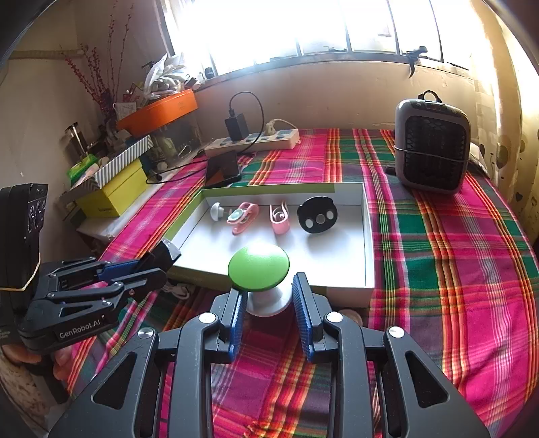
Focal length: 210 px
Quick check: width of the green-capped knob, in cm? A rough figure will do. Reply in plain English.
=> A gripper closing on the green-capped knob needs an opening of about 3 cm.
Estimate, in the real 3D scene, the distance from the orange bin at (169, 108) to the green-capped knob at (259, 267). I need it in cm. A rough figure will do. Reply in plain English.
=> The estimated distance from the green-capped knob at (259, 267) to the orange bin at (169, 108) is 58 cm.
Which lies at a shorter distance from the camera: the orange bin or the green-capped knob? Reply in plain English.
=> Looking at the orange bin and the green-capped knob, the camera sits closer to the green-capped knob.
